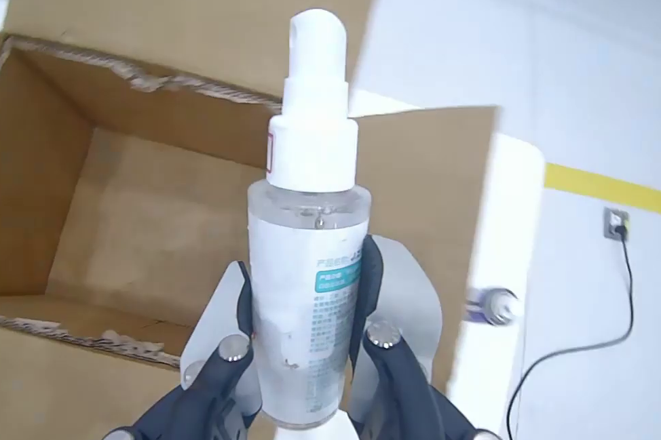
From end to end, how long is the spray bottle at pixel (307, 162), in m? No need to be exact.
0.13

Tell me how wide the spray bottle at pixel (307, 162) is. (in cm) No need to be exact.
3

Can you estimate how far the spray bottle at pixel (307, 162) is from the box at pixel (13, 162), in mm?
373

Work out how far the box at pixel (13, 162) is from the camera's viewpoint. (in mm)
308

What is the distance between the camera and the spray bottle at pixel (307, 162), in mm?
86

